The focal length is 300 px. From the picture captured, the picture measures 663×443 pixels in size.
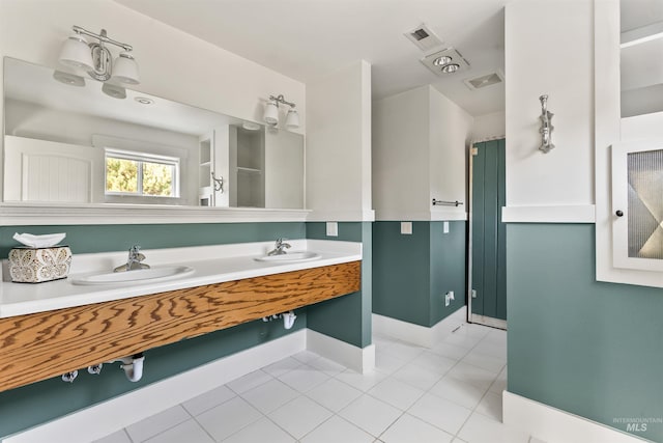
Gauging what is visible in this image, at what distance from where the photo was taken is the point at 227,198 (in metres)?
2.01

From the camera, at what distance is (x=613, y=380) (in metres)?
1.37

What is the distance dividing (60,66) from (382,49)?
1827 mm

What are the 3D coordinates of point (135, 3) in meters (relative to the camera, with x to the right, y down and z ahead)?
(-1.05, -1.16, 1.61)

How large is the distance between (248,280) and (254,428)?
807 mm

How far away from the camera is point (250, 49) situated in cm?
206

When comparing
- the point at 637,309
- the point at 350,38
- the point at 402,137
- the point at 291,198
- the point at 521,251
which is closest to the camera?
the point at 637,309

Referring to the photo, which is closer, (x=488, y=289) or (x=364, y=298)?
(x=364, y=298)

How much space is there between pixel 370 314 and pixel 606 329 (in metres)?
1.37

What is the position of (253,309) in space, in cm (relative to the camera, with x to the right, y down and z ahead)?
(-42, 47, 160)

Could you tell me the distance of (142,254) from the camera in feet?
5.29

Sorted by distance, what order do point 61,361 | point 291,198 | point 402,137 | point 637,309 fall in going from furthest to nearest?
point 402,137
point 291,198
point 637,309
point 61,361

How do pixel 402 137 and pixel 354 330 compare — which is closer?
pixel 354 330

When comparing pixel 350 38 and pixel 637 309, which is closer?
pixel 637 309

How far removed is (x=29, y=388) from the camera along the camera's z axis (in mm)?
1386

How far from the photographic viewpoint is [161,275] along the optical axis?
1.58m

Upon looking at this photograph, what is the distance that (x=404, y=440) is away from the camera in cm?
152

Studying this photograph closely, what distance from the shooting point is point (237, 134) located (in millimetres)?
2111

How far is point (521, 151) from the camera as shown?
1631 millimetres

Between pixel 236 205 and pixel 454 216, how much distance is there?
2.17 m

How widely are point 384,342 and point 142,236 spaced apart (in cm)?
216

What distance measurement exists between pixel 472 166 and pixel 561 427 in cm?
244

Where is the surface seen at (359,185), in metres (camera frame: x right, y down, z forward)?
(0.21, -0.27, 2.22)
